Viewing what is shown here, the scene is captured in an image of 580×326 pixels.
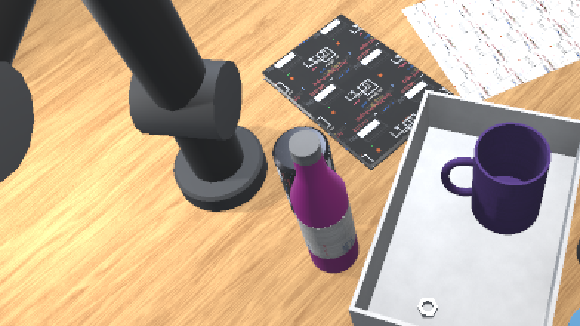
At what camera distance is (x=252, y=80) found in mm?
1023

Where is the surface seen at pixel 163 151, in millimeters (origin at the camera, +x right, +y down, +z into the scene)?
(-174, -16, 980)

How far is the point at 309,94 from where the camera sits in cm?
97.0

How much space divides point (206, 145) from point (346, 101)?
8.83 inches

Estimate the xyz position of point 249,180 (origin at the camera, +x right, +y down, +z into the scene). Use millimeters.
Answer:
(-50, 21, 887)

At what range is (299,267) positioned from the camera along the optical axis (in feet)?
2.778

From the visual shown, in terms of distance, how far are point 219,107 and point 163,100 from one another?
0.061 m

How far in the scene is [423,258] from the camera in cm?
81.9

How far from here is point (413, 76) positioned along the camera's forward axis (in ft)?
3.133

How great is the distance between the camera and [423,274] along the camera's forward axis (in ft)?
2.652

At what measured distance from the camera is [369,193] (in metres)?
0.884

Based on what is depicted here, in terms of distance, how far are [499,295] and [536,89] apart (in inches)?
12.04

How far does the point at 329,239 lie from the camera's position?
0.761 metres

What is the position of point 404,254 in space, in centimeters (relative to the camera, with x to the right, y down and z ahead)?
(13.7, 10.8, 82.7)

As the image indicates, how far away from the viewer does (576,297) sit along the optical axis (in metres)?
0.763
